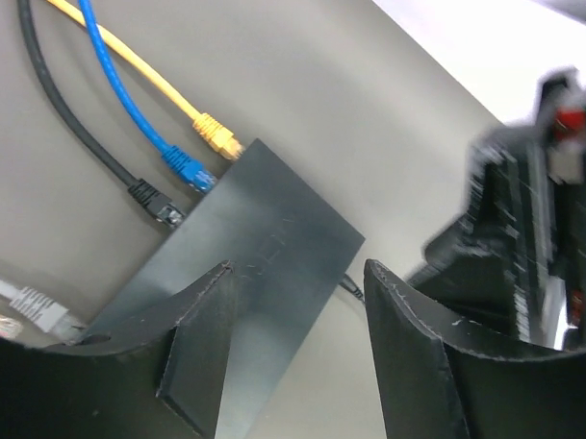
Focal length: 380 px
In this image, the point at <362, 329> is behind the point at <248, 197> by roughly 4.1 cm.
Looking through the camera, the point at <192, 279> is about 20.2 cm away.
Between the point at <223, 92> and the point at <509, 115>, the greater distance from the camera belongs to the point at <509, 115>.
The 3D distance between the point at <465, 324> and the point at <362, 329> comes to 19.0 cm.
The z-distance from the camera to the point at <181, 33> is 25.0 cm.
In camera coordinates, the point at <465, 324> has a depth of 8.5 cm.
